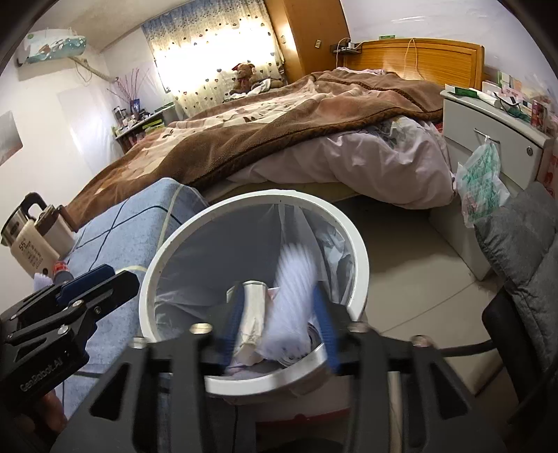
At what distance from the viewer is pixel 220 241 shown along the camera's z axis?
29.0 cm

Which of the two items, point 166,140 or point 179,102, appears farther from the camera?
point 179,102

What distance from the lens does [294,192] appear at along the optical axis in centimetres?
26.4

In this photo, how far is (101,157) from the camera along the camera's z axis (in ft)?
5.12

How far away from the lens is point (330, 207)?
0.750 ft

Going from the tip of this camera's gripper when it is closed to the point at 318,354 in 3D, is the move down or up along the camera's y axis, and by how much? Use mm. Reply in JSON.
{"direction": "down", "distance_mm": 43}

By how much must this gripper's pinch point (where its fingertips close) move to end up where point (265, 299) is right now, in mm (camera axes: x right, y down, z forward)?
(-14, 35, 101)

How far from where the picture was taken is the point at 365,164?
21.58 inches

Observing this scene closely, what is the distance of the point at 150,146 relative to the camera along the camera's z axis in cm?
122.2

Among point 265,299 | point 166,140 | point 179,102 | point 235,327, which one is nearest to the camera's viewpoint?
point 235,327

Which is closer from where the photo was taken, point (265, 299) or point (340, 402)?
point (265, 299)

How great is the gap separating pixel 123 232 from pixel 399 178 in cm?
71.0

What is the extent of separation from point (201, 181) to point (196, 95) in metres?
2.29

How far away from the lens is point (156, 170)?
1.874 feet

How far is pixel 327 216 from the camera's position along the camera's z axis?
0.23 meters

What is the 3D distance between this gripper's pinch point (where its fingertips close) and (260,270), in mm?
186

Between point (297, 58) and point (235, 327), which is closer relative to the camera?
point (235, 327)

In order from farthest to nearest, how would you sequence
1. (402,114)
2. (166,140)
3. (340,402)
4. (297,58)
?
(297,58) > (166,140) > (402,114) > (340,402)

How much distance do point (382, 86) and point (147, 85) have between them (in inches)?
103.73

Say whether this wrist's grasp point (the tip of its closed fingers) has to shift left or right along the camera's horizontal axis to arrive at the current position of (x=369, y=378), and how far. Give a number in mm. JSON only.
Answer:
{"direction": "right", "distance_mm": 27}

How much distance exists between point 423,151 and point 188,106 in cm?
258.3

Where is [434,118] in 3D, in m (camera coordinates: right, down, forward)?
(0.574, -0.424, 0.543)

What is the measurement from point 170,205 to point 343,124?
0.50 meters

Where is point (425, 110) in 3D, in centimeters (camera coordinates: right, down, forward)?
(54.7, -45.8, 55.1)

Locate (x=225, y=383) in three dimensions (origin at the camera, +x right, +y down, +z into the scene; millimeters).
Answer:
(-37, 104, 120)

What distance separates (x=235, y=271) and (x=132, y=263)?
0.15m

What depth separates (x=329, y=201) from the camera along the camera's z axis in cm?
64.1
